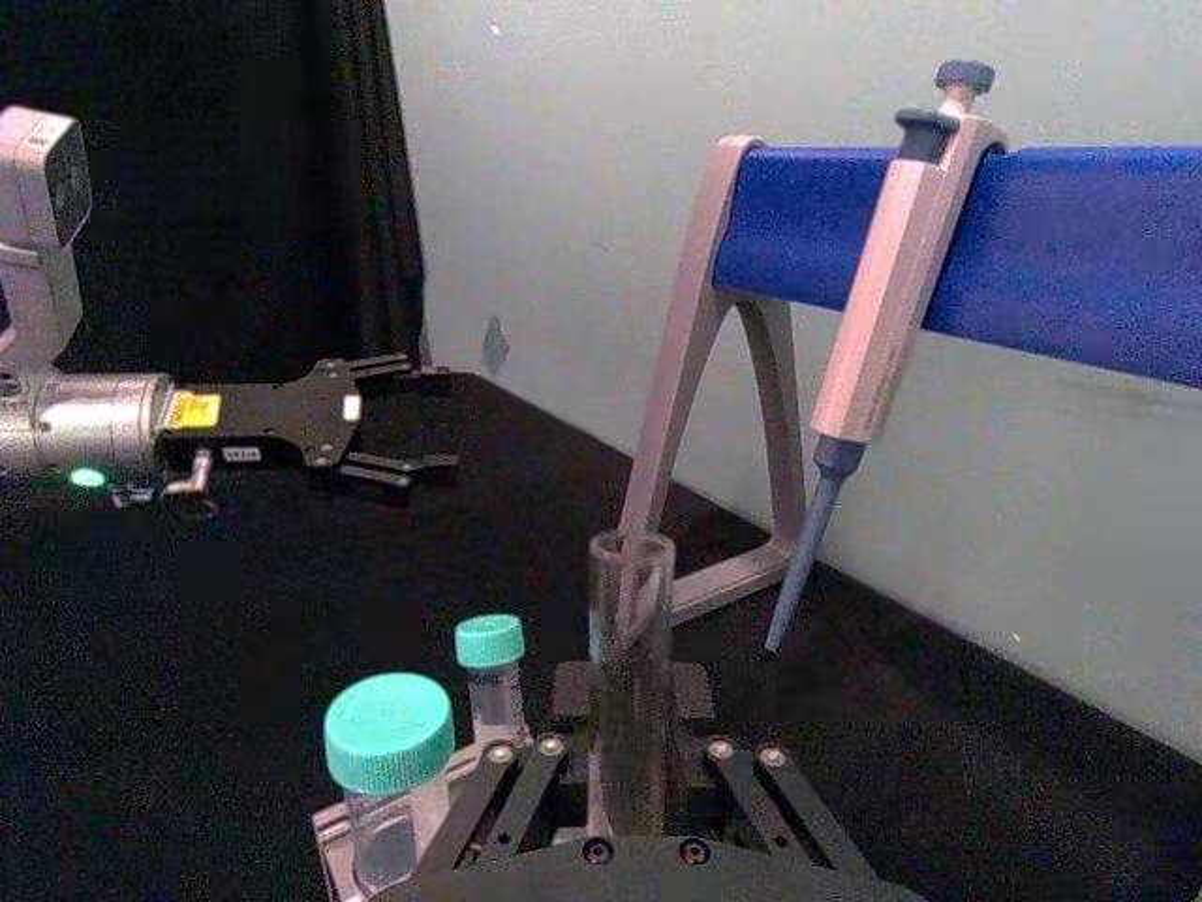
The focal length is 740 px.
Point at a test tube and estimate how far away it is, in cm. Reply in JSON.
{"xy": [631, 564], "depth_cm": 14.2}
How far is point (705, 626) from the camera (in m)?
0.447
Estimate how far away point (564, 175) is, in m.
0.676
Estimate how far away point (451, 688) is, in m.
0.396
